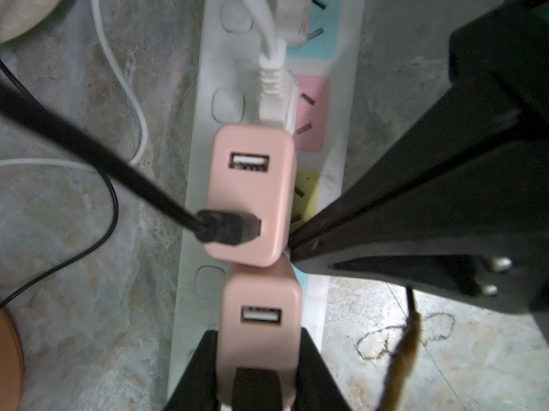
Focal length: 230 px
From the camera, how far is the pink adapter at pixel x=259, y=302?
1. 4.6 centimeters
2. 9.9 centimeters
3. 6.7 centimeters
3
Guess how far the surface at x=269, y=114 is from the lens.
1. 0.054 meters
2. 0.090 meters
2
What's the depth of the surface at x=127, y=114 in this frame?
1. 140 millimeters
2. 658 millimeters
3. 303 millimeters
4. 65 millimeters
1
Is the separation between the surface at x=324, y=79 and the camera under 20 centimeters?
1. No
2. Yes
2
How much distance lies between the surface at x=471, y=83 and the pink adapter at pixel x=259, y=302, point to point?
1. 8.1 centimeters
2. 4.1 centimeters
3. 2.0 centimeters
1
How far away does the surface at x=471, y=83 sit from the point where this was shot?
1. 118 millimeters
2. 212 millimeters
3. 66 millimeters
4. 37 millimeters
3
